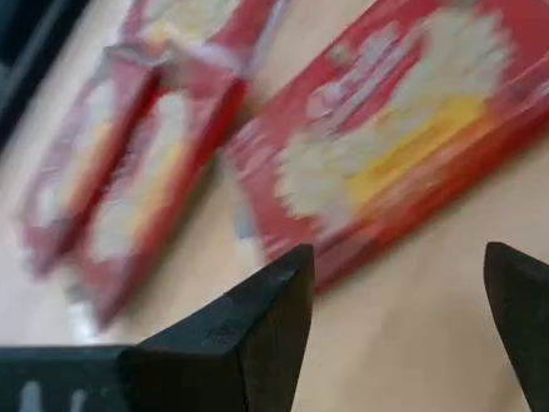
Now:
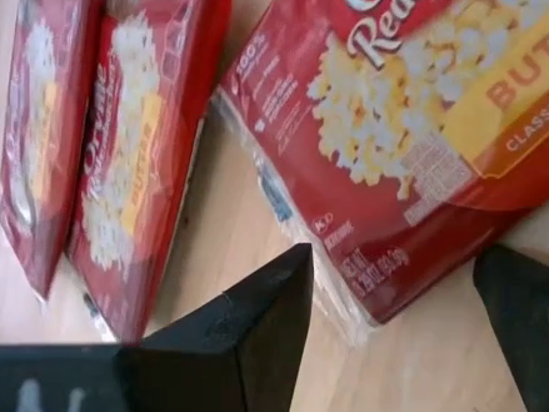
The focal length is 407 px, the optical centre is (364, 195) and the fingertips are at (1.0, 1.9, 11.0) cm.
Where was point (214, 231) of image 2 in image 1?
[197, 244]
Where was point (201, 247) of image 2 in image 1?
[180, 253]
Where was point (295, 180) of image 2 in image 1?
[258, 210]
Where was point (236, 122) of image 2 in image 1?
[227, 171]
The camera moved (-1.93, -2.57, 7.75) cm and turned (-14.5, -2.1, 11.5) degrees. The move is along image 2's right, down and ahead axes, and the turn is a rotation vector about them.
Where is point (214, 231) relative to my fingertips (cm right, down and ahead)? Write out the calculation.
In image 1: (197, 244)
Lens distortion: small
Corrected for the turn = (197, 244) rotated by (14.5, 2.1, -11.5) degrees = (218, 171)
Parallax in y = 171 - 231 = -60 px
Pixels from centre = 171 - 195 = -24 px
Depth = (focal length × move down - pixels from centre × move ahead) / parallax = (407 × (-2.57) - (-24) × 7.75) / (-60) = (-1045.99 - (-186)) / (-60) = -859.99 / (-60) = 14.3 cm
Right of the camera = (x - centre x) × depth / focal length = (214 - 364) × 14.3 / 407 = -5.3 cm
Down from the camera = (y - centre y) × depth / focal length = (231 - 195) × 14.3 / 407 = 1.3 cm
From the fingertips = (right, down, depth) - fingertips = (-5.3, 1.3, 14.3) - (1.0, 1.9, 11.0) = (-6.3, -0.6, 3.3) cm
Between the fingers? no
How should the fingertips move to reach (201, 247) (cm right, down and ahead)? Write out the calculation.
In image 1: (180, 253)
Lens distortion: small
Corrected for the turn = (180, 253) rotated by (14.5, 2.1, -11.5) degrees = (205, 183)
Parallax in y = 183 - 247 = -64 px
Pixels from centre = 183 - 195 = -12 px
Depth = (focal length × move down - pixels from centre × move ahead) / parallax = (407 × (-2.57) - (-12) × 7.75) / (-64) = (-1045.99 - (-93)) / (-64) = -952.99 / (-64) = 14.9 cm
Right of the camera = (x - centre x) × depth / focal length = (201 - 364) × 14.9 / 407 = -6.0 cm
Down from the camera = (y - centre y) × depth / focal length = (247 - 195) × 14.9 / 407 = 1.9 cm
From the fingertips = (right, down, depth) - fingertips = (-6.0, 1.9, 14.9) - (1.0, 1.9, 11.0) = (-7.0, 0.0, 3.9) cm
Between the fingers? no
